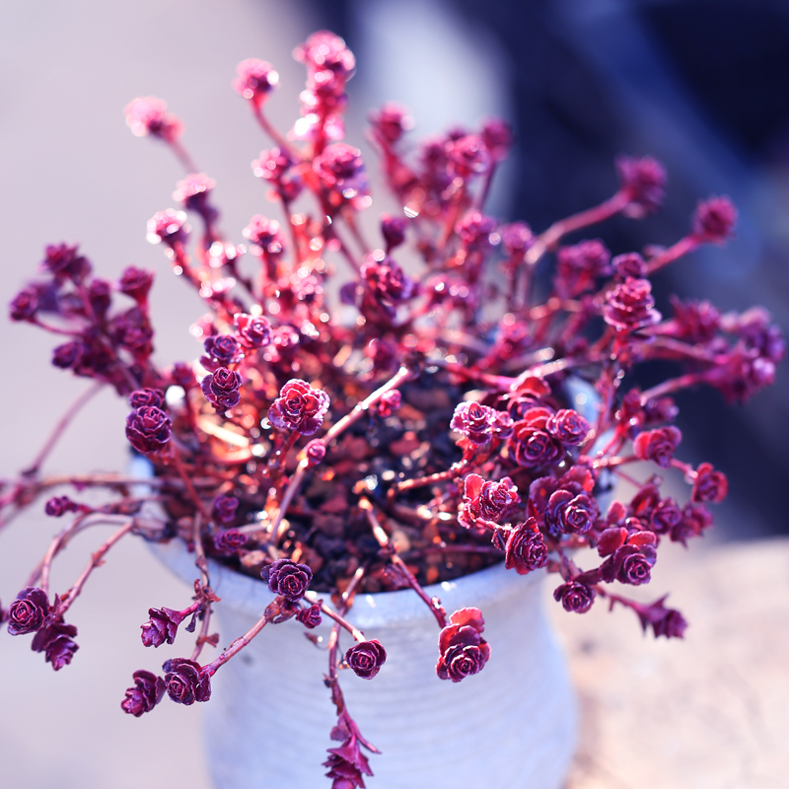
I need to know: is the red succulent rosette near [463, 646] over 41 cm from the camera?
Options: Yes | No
No
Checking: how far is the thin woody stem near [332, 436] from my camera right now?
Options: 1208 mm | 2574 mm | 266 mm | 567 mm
266 mm
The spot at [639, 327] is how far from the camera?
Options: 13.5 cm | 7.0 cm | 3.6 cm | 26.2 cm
26.2 cm
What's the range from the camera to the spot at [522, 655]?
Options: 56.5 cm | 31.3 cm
31.3 cm
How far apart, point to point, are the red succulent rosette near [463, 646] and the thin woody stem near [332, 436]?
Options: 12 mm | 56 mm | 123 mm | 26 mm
56 mm
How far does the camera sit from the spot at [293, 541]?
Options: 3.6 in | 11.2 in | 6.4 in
11.2 in
